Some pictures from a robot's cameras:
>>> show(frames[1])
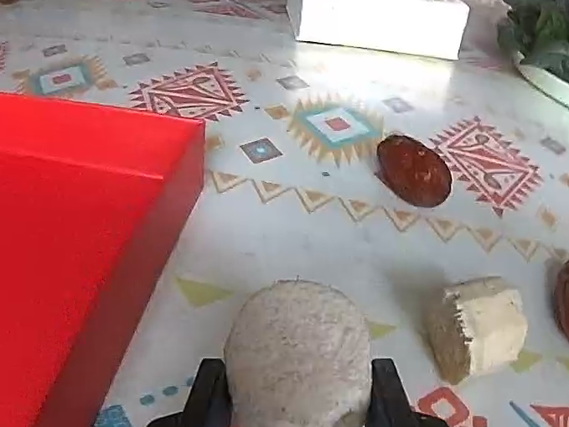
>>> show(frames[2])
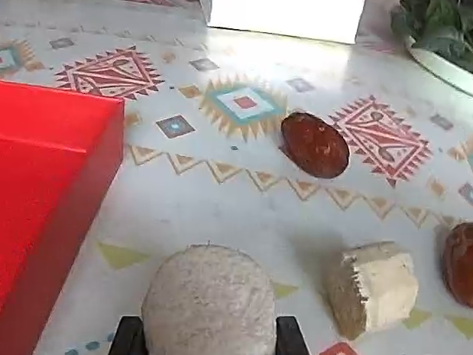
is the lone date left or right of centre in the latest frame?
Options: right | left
right
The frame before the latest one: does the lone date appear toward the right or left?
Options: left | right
right
